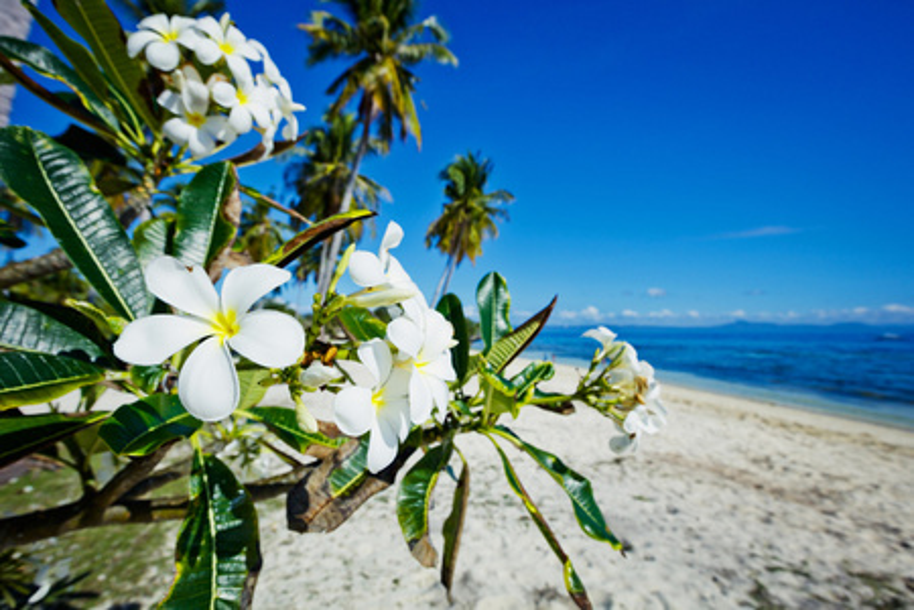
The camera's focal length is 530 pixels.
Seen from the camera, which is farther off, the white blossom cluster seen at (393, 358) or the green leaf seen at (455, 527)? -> The green leaf
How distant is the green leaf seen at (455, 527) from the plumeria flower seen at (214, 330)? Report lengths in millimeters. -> 156 mm
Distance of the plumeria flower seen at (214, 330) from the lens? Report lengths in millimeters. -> 224 mm
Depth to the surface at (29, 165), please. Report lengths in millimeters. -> 252 mm
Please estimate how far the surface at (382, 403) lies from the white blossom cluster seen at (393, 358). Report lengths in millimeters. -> 20 mm
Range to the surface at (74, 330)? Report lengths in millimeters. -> 252 mm
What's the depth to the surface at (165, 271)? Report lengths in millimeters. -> 221 mm
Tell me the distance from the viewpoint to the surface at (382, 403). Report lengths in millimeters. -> 234 mm
